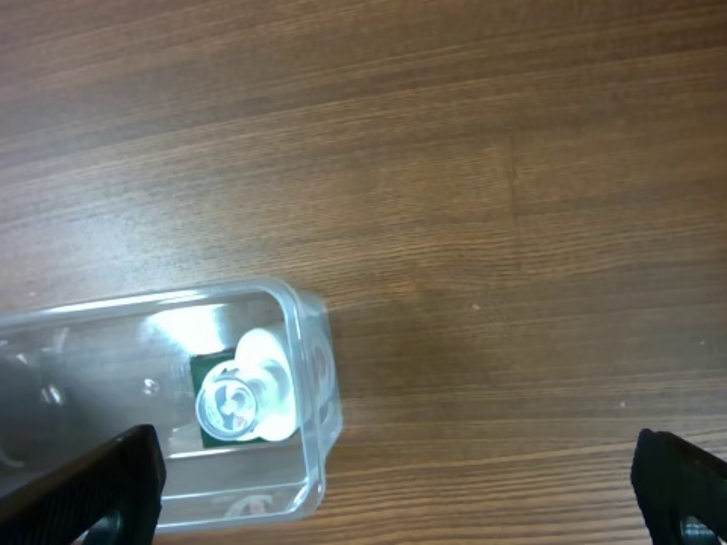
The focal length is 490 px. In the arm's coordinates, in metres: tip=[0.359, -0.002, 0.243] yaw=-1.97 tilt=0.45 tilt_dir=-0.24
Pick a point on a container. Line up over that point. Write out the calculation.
Container: pixel (67, 373)
Going straight down, the gripper lands at: (440, 326)
Gap right in the image ≈ -0.291 m
Gap up in the image ≈ -0.040 m
Image right, in the arm's axes = (cos(yaw), sin(yaw)) = (cos(-1.97), sin(-1.97)) = (-0.389, -0.921)
Image up, in the arm's axes = (-sin(yaw), cos(yaw)) = (0.921, -0.389)
Move = gap right × image right + gap up × image up = -0.291 × (-0.389, -0.921) + (-0.040) × (0.921, -0.389) = (0.076, 0.284) m
Goal = tip + move = (0.359, -0.002) + (0.076, 0.284) = (0.435, 0.282) m
Distance to move = √(0.076² + 0.284²) = 0.294 m
Already lined up (within 0.02 m)? 0.294 ≥ 0.02, so no
